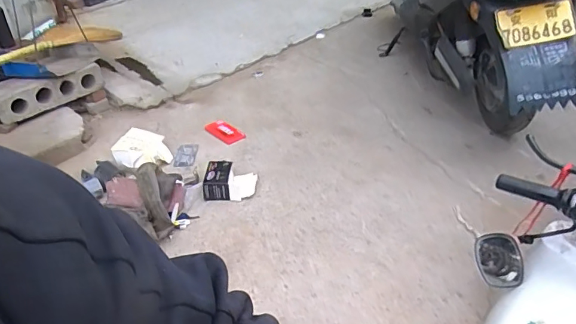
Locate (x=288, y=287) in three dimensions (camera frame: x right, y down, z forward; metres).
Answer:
(-0.003, 0.317, 1.107)

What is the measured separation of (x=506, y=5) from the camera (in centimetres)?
137.4

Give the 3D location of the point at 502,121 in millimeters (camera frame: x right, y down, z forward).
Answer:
(725, -135, 1649)

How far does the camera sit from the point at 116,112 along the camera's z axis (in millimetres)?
1930

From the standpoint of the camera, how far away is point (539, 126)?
1.795m

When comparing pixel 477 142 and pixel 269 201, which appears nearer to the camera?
pixel 269 201

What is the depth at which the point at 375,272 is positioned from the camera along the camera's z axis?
1169mm

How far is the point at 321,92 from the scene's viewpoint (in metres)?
1.939

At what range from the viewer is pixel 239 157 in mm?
1592

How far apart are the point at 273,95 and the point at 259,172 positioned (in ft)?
1.776

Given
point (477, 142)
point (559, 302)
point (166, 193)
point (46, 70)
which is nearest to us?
point (559, 302)

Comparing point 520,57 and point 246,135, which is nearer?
point 520,57

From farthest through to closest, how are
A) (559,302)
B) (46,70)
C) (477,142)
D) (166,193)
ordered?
(46,70)
(477,142)
(166,193)
(559,302)

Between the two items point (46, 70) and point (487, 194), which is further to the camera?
point (46, 70)

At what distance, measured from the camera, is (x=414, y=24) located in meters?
1.928

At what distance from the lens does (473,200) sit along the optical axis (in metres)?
1.441

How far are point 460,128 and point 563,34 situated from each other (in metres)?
0.438

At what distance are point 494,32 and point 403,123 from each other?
44.4 cm

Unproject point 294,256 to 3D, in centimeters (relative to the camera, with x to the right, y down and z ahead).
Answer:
(1.3, 25.7, 120.2)

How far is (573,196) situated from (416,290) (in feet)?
1.360

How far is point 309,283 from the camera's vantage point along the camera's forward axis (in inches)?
44.28

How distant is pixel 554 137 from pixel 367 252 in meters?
1.014

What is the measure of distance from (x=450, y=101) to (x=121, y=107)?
1.358 metres
